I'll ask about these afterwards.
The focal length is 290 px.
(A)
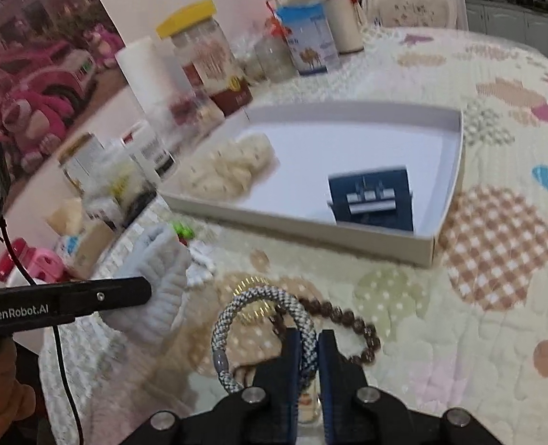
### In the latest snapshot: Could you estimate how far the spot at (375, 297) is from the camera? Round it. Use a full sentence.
The camera is separated from the spot at (375, 297) by 20 cm.

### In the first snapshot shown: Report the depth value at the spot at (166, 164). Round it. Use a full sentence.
The spot at (166, 164) sits 44 cm from the camera.

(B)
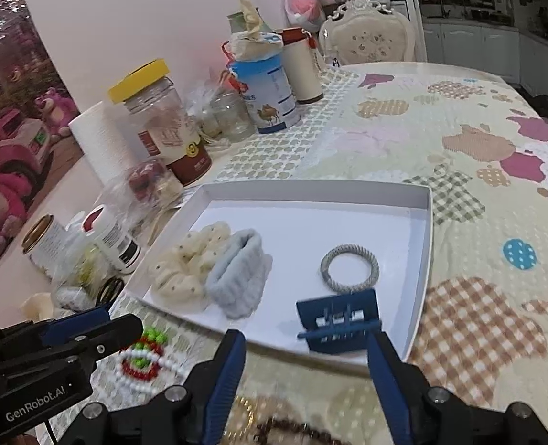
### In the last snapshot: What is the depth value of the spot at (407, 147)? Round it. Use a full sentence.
Looking through the camera, the spot at (407, 147) is about 42 cm away.

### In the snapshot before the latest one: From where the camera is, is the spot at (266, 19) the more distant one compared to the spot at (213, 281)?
yep

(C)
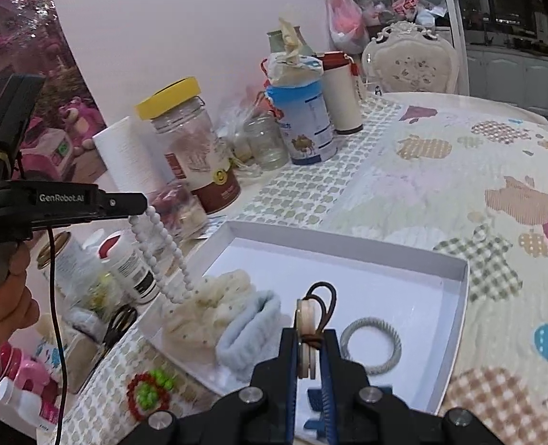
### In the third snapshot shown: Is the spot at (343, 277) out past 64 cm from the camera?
nope

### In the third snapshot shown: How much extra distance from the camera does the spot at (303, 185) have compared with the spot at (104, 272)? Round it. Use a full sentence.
The range offset of the spot at (303, 185) beyond the spot at (104, 272) is 11 cm.

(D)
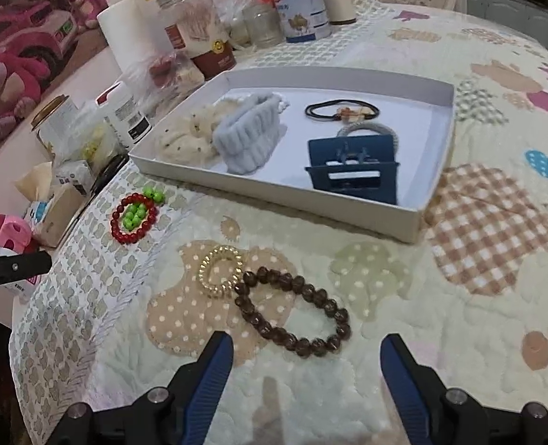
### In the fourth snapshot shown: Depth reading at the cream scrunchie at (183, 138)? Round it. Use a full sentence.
The scene depth at the cream scrunchie at (183, 138) is 31 cm.

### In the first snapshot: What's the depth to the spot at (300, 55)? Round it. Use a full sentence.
From the lens, the spot at (300, 55) is about 56 cm away.

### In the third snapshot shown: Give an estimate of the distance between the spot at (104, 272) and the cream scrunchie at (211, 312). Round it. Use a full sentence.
The vector from the spot at (104, 272) to the cream scrunchie at (211, 312) has a length of 24 cm.

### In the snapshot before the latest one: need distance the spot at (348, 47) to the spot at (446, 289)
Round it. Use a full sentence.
A straight line from the spot at (348, 47) to the spot at (446, 289) would be 133 cm long.

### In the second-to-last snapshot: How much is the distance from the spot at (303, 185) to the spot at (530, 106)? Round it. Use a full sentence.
The spot at (303, 185) and the spot at (530, 106) sit about 319 cm from each other.

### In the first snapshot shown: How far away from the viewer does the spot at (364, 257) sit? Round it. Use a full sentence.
The image puts the spot at (364, 257) at a depth of 22 cm.

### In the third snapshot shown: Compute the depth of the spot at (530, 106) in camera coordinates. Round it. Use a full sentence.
The spot at (530, 106) sits 198 cm from the camera.

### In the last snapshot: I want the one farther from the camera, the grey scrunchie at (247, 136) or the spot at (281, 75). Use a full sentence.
Comparing how far the grey scrunchie at (247, 136) and the spot at (281, 75) are from the camera, the farther is the spot at (281, 75).

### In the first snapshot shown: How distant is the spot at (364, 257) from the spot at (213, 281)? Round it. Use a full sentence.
The distance from the spot at (213, 281) to the spot at (364, 257) is 14 cm.

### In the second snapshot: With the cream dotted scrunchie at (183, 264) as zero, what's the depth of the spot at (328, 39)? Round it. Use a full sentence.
From the viewpoint, the spot at (328, 39) is farther than the cream dotted scrunchie at (183, 264) by approximately 89 cm.

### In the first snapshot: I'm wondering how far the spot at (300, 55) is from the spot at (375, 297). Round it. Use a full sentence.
As the crow flies, the spot at (375, 297) to the spot at (300, 55) is 56 cm.

